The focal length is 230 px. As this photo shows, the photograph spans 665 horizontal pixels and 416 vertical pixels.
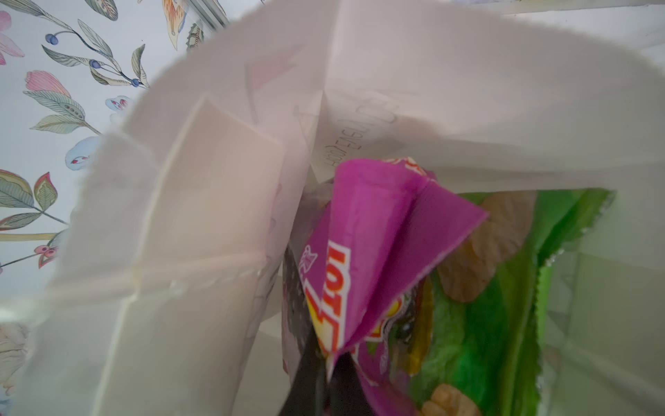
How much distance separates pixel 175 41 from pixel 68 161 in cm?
28.2

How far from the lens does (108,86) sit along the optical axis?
0.390m

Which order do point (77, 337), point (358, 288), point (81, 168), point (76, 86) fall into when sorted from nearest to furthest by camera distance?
1. point (77, 337)
2. point (358, 288)
3. point (76, 86)
4. point (81, 168)

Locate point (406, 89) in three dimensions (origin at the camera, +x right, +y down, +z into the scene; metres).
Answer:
(0.026, -0.032, 0.073)

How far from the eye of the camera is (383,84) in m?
0.073

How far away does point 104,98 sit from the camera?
1.275ft

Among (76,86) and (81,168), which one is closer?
(76,86)

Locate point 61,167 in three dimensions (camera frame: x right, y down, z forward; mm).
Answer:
(-406, -42, 359)

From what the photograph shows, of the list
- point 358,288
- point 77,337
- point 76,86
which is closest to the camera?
point 77,337

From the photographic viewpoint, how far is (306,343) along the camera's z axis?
7.8cm

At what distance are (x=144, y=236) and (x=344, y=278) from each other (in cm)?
5.2

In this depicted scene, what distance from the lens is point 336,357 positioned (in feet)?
0.226

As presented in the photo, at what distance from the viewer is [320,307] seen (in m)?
0.074

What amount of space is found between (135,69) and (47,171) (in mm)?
207

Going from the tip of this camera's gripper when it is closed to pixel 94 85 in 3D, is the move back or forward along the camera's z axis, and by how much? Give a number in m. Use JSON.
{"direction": "forward", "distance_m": 0.280}

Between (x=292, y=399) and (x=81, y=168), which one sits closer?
(x=292, y=399)

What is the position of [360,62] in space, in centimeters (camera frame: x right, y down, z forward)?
(1.1, -3.6, 6.7)

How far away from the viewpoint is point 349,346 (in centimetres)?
7.2

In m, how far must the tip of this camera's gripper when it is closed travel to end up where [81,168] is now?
0.497

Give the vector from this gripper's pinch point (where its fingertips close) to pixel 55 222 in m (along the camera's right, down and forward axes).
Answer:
(-0.421, -0.012, 0.270)

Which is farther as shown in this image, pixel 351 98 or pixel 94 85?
pixel 94 85

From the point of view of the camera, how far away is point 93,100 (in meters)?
0.377

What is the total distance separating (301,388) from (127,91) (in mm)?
543

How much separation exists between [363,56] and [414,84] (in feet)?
0.058

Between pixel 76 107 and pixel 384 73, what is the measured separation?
1.664 feet

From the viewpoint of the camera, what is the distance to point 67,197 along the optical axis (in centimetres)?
37.2
